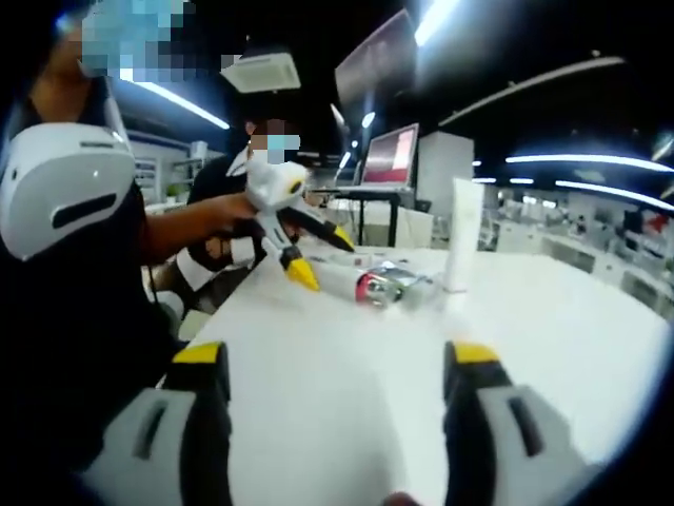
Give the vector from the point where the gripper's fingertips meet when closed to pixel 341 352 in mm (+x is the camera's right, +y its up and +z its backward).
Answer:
(-6, -49, -81)

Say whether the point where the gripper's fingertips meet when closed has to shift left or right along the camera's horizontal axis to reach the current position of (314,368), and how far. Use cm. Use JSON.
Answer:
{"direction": "left", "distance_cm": 3.2}

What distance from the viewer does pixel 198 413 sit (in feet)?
0.160

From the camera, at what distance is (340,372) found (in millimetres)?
180

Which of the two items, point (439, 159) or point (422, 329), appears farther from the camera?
point (439, 159)

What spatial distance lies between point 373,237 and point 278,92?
9.932ft

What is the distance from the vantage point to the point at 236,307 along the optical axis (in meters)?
0.278

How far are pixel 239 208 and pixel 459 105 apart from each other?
14.086 ft

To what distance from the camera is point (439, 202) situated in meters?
4.432

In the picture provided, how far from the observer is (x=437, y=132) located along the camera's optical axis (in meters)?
4.161

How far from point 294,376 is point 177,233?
29.9cm

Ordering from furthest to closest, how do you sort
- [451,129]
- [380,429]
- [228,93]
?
[451,129] → [228,93] → [380,429]

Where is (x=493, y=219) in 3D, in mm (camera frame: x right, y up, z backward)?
(2395, 458, -2735)

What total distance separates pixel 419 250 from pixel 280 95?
3826 mm

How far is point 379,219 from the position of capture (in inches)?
82.91

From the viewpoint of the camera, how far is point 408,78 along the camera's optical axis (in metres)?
0.555

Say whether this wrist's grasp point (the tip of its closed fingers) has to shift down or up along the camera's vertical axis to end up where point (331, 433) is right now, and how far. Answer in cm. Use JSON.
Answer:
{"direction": "down", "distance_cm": 7.4}

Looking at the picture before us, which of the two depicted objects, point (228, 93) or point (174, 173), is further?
point (174, 173)

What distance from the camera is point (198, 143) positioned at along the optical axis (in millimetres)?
4536

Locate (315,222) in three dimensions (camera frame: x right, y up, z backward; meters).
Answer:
(-0.034, 0.044, -0.362)

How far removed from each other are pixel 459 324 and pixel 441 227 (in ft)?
12.817

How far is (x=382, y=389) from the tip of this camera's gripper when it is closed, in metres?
0.077

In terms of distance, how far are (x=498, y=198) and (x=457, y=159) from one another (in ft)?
5.555

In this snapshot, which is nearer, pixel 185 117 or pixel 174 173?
pixel 185 117

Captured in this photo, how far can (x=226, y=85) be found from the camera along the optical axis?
2.448 m

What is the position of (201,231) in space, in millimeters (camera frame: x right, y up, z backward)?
(-223, 31, -317)

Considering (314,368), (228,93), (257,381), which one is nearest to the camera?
(257,381)
